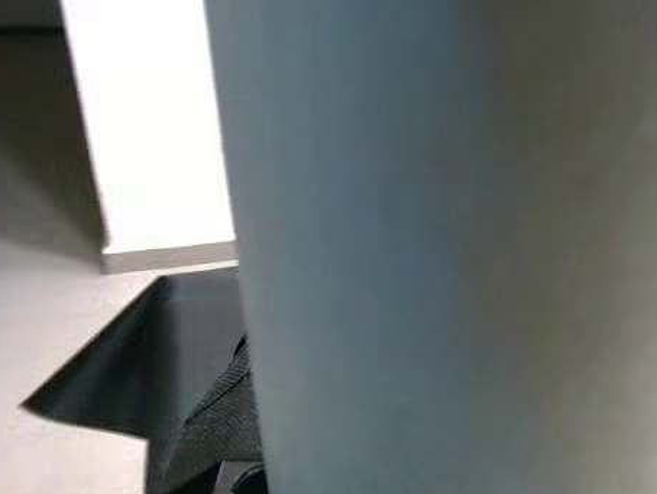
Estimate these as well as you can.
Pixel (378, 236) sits 0.05 metres from the camera.
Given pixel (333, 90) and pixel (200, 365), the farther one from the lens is pixel (200, 365).
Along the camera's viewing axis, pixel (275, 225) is 0.05 metres out.
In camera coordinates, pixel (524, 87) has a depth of 0.04 metres.
